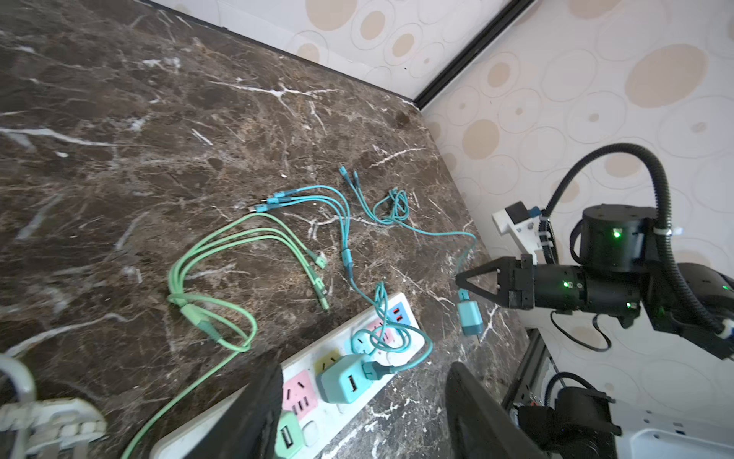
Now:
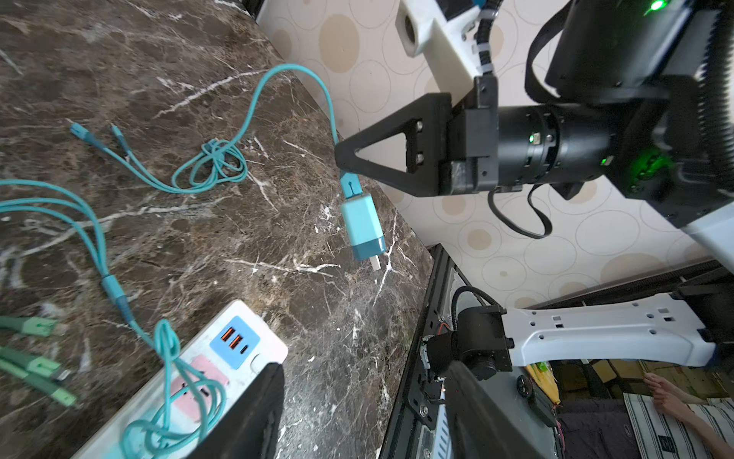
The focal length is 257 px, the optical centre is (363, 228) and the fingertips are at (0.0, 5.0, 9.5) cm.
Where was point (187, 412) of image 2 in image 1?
[390, 337]
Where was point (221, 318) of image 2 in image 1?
[394, 298]
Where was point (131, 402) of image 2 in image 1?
[352, 321]
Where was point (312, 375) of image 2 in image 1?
[428, 375]
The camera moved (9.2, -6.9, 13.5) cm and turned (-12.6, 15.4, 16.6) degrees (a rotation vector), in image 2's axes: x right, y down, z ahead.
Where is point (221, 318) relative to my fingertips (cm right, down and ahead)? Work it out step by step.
Same point in image 1: (394, 298)
Lens distortion: small
Without the rotation = (394, 298) rotated by (12.6, -15.4, -16.6) degrees = (335, 239)
Parallax in x = 335 − 221 = 114 px
Pixels from centre = 335 − 363 = -28 px
Depth = (focal length × move right − pixels from centre × move ahead) ÷ parallax = (257 × 9.2 − (-28) × 13.5) ÷ 114 = (2364.4 − (-378)) ÷ 114 = 2742.4 ÷ 114 = 24.1 cm
Right of the camera ≈ -13.4 cm
Down from the camera ≈ 7.8 cm
From the fingertips = (right, down, depth) − fingertips = (-13.4, 7.8, 24.1) − (0.0, 5.0, 9.5) = (-13.4, 2.8, 14.6) cm
Between the fingers? no
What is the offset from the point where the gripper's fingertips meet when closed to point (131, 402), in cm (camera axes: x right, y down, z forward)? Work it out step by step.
Same point in image 1: (352, 321)
Lens distortion: small
Without the rotation = (352, 321) rotated by (12.6, -15.4, -16.6) degrees = (303, 273)
Parallax in x = 303 − 131 = 172 px
Pixels from centre = 303 − 363 = -60 px
Depth = (focal length × move right − pixels from centre × move ahead) ÷ parallax = (257 × 9.2 − (-60) × 13.5) ÷ 172 = (2364.4 − (-810)) ÷ 172 = 3174.4 ÷ 172 = 18.5 cm
Right of the camera ≈ -16.8 cm
Down from the camera ≈ 11.7 cm
From the fingertips = (right, down, depth) − fingertips = (-16.8, 11.7, 18.5) − (0.0, 5.0, 9.5) = (-16.8, 6.7, 9.0) cm
Between the fingers? no
